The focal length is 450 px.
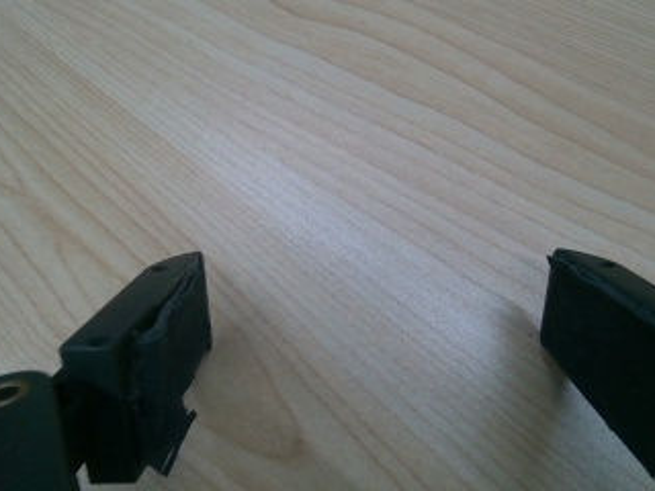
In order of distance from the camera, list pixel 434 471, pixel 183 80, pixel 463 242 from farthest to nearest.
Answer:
pixel 183 80
pixel 463 242
pixel 434 471

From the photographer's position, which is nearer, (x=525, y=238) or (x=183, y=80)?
(x=525, y=238)

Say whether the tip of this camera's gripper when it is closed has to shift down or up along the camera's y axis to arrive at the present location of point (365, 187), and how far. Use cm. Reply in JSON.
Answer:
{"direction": "up", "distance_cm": 2.3}

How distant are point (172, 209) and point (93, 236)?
0.021 metres

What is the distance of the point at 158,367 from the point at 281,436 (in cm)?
3.9

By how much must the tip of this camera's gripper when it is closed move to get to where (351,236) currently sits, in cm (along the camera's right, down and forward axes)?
(-0.6, -0.9, 0.4)

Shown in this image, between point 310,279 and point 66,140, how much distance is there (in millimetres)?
87

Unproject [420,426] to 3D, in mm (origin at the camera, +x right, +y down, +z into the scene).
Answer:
(20, 38, 93)

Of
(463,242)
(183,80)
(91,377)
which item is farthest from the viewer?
(183,80)

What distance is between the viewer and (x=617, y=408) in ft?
0.223

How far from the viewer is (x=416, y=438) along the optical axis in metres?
0.092

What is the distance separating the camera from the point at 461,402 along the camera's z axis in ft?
0.313

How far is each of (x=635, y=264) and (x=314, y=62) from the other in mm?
113

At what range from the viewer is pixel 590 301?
0.239 ft

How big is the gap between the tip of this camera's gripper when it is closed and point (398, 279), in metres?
0.006

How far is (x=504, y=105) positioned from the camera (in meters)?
0.138

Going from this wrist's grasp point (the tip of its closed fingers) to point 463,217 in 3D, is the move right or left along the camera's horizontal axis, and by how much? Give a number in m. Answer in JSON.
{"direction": "right", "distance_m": 0.025}

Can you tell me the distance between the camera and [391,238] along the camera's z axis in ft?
0.379

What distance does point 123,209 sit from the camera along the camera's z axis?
0.121 m

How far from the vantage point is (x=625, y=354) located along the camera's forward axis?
0.065 meters

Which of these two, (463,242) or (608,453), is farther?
(463,242)

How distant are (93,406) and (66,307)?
57 millimetres

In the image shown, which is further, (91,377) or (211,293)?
(211,293)

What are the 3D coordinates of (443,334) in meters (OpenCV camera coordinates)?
(0.027, 0.021, 0.103)

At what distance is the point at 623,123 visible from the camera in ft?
0.438

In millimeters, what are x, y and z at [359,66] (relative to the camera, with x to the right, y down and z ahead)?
(11, -60, 148)

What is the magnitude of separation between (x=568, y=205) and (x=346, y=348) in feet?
0.238
